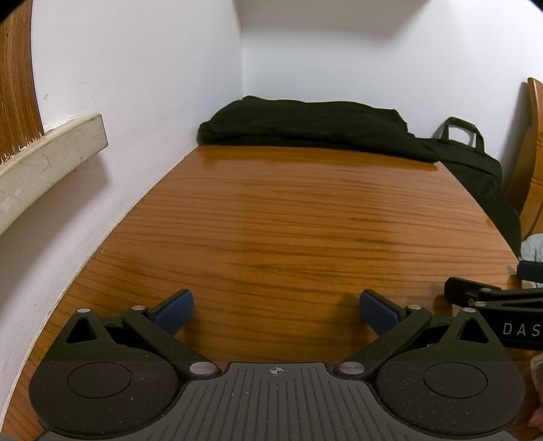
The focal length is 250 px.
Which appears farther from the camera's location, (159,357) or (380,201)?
(380,201)

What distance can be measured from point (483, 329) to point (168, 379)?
0.099m

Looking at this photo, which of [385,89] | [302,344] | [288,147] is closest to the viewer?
[302,344]

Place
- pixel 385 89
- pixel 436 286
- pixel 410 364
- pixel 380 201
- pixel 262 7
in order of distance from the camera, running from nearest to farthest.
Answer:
1. pixel 410 364
2. pixel 436 286
3. pixel 380 201
4. pixel 262 7
5. pixel 385 89

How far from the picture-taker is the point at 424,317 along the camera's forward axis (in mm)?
81

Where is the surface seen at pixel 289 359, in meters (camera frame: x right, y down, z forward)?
(0.007, 0.069, 0.116)

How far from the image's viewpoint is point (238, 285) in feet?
0.552

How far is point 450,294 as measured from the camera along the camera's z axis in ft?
0.447

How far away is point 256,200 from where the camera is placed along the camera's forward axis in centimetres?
26.2

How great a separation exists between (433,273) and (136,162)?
1.068ft

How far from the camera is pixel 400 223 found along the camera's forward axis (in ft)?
0.756

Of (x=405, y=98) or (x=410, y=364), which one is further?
(x=405, y=98)

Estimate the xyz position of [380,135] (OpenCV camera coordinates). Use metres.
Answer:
(0.181, -0.152, 0.397)

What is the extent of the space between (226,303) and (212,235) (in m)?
0.074

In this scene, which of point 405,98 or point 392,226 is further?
point 405,98

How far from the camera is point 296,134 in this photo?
0.413 m

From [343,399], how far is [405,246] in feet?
0.604

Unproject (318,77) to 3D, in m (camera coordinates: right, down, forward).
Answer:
(0.134, -0.456, 0.697)

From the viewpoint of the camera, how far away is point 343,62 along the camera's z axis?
0.661 m

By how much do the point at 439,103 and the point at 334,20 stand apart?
1.504 feet

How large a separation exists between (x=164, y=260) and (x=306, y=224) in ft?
0.408

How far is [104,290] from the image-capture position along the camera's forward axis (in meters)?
0.153

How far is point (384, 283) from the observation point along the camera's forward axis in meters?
0.167
